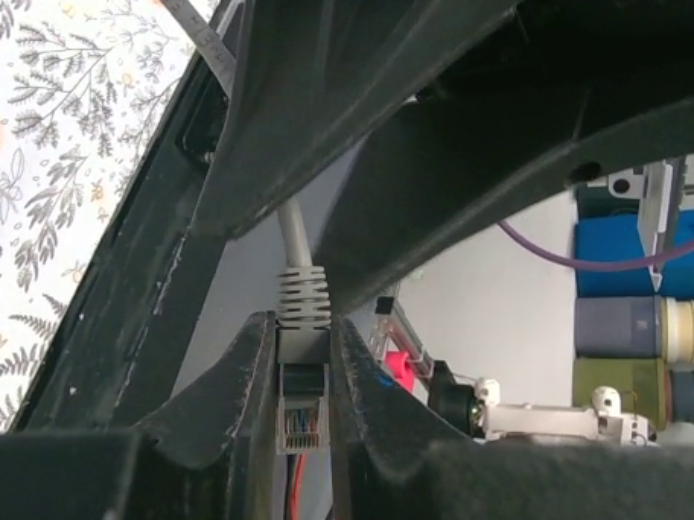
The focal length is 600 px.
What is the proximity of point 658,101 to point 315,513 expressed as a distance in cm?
69.4

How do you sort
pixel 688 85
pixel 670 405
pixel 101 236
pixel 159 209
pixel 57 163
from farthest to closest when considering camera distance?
pixel 670 405 > pixel 159 209 > pixel 101 236 > pixel 57 163 > pixel 688 85

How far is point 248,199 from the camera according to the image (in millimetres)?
120

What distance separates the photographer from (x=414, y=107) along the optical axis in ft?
0.579

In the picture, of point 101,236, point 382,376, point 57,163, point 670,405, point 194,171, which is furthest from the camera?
point 670,405

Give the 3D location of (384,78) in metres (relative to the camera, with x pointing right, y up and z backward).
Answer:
(0.007, 0.035, -0.115)

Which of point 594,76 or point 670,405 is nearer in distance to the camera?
point 594,76

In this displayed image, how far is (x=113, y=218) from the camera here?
1.446 ft

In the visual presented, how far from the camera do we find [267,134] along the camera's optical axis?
12.6 centimetres

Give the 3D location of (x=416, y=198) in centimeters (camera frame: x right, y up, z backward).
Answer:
(1.8, 1.6, -15.8)

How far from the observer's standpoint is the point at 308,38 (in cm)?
13.6

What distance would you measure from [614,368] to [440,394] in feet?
5.092

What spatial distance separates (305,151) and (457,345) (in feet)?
5.924

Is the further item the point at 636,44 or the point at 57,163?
the point at 57,163

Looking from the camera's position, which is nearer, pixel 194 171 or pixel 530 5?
pixel 530 5

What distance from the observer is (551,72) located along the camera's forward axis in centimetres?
15.9

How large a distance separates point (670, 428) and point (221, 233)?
8.337 ft

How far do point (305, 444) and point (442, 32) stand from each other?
0.300 ft

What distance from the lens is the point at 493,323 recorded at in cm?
204.4

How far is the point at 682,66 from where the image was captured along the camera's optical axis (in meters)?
0.145

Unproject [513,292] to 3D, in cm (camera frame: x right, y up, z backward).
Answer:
(59.3, -11.6, -217.9)

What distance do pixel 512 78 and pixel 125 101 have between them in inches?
14.46

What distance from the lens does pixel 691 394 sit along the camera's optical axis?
7.457 ft
